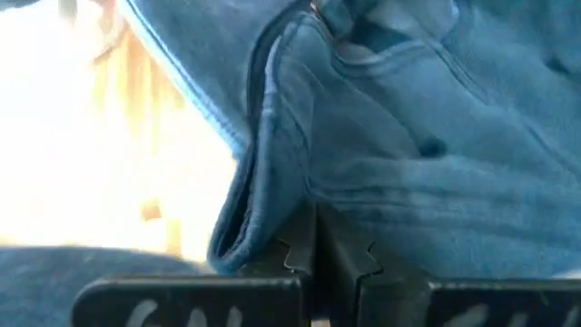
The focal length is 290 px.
**How far from the spot at pixel 283,264 is the spot at pixel 334,203? Answer in inches. Tell me briefly.**
Around 2.3 inches.

**What is the depth value of the spot at pixel 536,98? Answer in inches. Answer in a sentence.**
The camera is 4.8 inches from the spot at pixel 536,98.

**What distance is the spot at pixel 351,260 from the camera at? Answer in inches. Tell me briefly.**
Looks like 2.6 inches.

**Depth check: which is nearer the camera, the spot at pixel 283,264 or the spot at pixel 350,147? Answer in a sentence.**
The nearer one is the spot at pixel 283,264.

